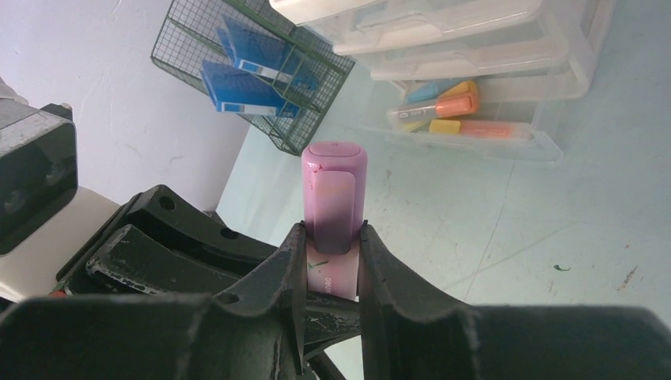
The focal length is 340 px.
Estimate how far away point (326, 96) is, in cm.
64.0
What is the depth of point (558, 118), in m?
0.336
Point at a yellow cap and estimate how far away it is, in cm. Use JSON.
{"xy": [448, 127], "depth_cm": 39.8}
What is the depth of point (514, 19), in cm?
24.9
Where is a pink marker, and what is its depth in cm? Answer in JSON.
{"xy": [334, 160], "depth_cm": 11.8}
